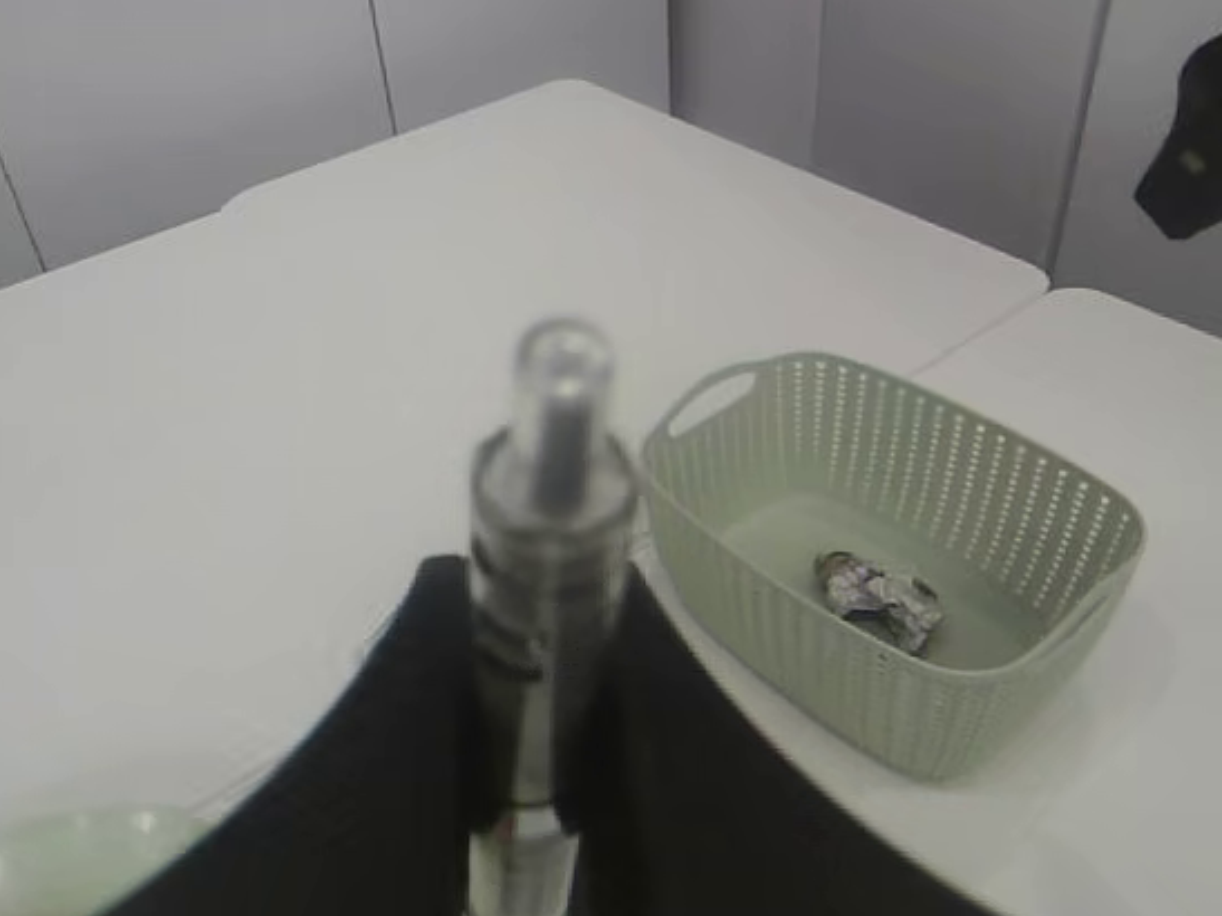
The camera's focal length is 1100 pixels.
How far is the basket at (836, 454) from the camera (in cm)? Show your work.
Real size ~ 17.1 cm
Opposite edges: (781, 690), (953, 405)
Size in the image = sqrt((953 - 781)**2 + (690 - 405)**2) = 333 px
Distance = focal length * real size / size in the image = 1100 * 17.1 / 333 = 56.5 cm
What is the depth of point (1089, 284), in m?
0.972
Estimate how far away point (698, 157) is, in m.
1.035
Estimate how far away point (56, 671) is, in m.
0.600
